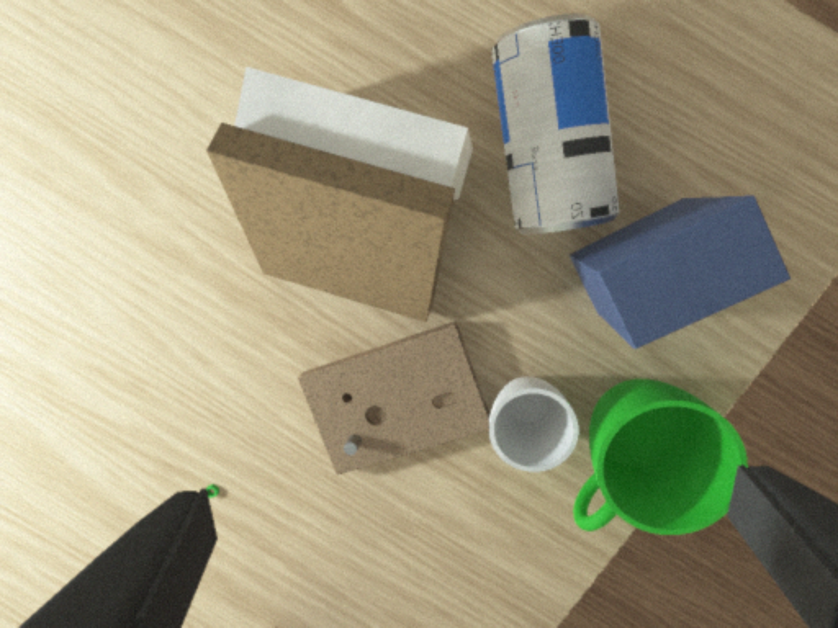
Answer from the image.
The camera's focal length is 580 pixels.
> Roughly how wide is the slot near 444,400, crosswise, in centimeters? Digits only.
1.0
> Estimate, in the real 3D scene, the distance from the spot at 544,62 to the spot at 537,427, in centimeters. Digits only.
24.9
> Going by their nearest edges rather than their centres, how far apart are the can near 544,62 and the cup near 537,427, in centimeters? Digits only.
9.8
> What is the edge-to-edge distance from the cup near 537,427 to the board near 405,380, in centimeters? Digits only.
0.7
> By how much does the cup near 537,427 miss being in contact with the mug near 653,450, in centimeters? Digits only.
1.2
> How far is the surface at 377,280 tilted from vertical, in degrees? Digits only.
34
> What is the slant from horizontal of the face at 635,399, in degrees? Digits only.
88
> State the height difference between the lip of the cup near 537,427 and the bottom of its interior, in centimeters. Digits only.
5.7
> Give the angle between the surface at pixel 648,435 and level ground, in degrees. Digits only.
0
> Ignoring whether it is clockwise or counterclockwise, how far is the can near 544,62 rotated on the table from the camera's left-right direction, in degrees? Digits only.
81
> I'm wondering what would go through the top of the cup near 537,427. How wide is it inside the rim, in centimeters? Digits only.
5.1
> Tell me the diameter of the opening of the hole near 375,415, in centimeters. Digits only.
1.6
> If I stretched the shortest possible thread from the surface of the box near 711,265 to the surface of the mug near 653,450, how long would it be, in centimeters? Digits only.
4.7
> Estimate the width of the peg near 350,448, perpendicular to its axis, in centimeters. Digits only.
1.0
